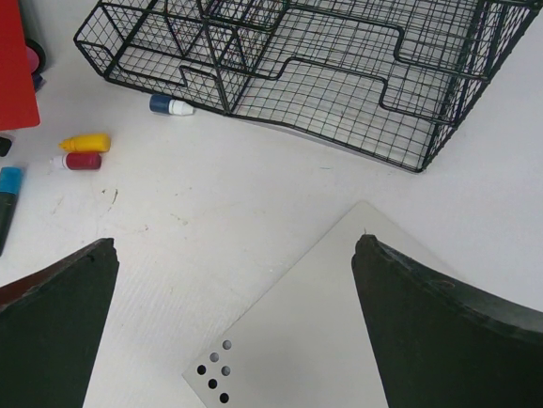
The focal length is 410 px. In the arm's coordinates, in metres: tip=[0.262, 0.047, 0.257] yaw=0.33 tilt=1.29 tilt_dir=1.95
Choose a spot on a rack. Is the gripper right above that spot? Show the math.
Rack: at (352, 54)
Going straight down, the gripper lands at: (282, 321)
Gap right in the image: about 0.096 m
Gap up in the image: about 0.301 m
Image right, in the arm's axes = (cos(yaw), sin(yaw)) = (cos(0.33), sin(0.33)) = (0.946, 0.324)
Image up, in the arm's axes = (-sin(yaw), cos(yaw)) = (-0.324, 0.946)
Move = gap right * image right + gap up * image up = 0.096 * (0.946, 0.324) + 0.301 * (-0.324, 0.946) = (-0.007, 0.316) m
New position = tip + move = (0.262, 0.047) + (-0.007, 0.316) = (0.255, 0.363) m
Distance to move = sqrt((-0.007)^2 + 0.316^2) = 0.316 m
Lined up (within 0.02 m)? 0.316 >= 0.02, so no
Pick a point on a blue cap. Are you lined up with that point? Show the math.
Blue cap: at (9, 181)
Going straight down, the gripper lands at: (282, 321)
Gap right in the image: about -0.308 m
Gap up in the image: about 0.160 m
Image right, in the arm's axes = (cos(yaw), sin(yaw)) = (cos(0.33), sin(0.33)) = (0.946, 0.324)
Image up, in the arm's axes = (-sin(yaw), cos(yaw)) = (-0.324, 0.946)
Move = gap right * image right + gap up * image up = -0.308 * (0.946, 0.324) + 0.160 * (-0.324, 0.946) = (-0.343, 0.052) m
New position = tip + move = (0.262, 0.047) + (-0.343, 0.052) = (-0.081, 0.099) m
Distance to move = sqrt((-0.343)^2 + 0.052^2) = 0.347 m
Lined up (within 0.02 m)? 0.347 >= 0.02, so no
